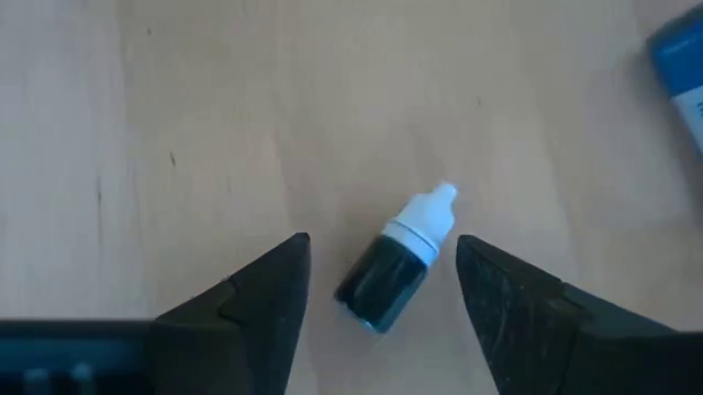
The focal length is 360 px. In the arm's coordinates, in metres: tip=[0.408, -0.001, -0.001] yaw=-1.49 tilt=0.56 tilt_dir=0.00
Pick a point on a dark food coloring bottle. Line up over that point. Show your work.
Dark food coloring bottle: pixel (385, 279)
Spot straight below the gripper: (385, 258)
Gap right in the picture ≈ -0.001 m
Gap up in the picture ≈ -0.006 m
Picture right, in the arm's axes = (cos(yaw), sin(yaw)) = (cos(-1.49), sin(-1.49)) = (0.081, -0.997)
Picture up, in the arm's axes = (-sin(yaw), cos(yaw)) = (0.997, 0.081)
Move = gap right * picture right + gap up * picture up = -0.001 * (0.081, -0.997) + (-0.006) * (0.997, 0.081) = (-0.006, 0.001) m
Goal = tip + move = (0.408, -0.001) + (-0.006, 0.001) = (0.402, 0.000) m
Length of the move = sqrt((-0.006)^2 + 0.001^2) = 0.006 m
Lined up to begin with (within 0.02 m)? 0.006 < 0.02, so yes
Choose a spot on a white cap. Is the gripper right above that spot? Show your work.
White cap: pixel (421, 226)
Spot straight below the gripper: (385, 258)
Gap right in the picture ≈ 0.009 m
Gap up in the picture ≈ 0.008 m
Picture right, in the arm's axes = (cos(yaw), sin(yaw)) = (cos(-1.49), sin(-1.49)) = (0.081, -0.997)
Picture up, in the arm's axes = (-sin(yaw), cos(yaw)) = (0.997, 0.081)
Move = gap right * picture right + gap up * picture up = 0.009 * (0.081, -0.997) + 0.008 * (0.997, 0.081) = (0.009, -0.008) m
Goal = tip + move = (0.408, -0.001) + (0.009, -0.008) = (0.417, -0.009) m
Length of the move = sqrt(0.009^2 + (-0.008)^2) = 0.012 m
Lined up (within 0.02 m)? 0.012 < 0.02, so yes
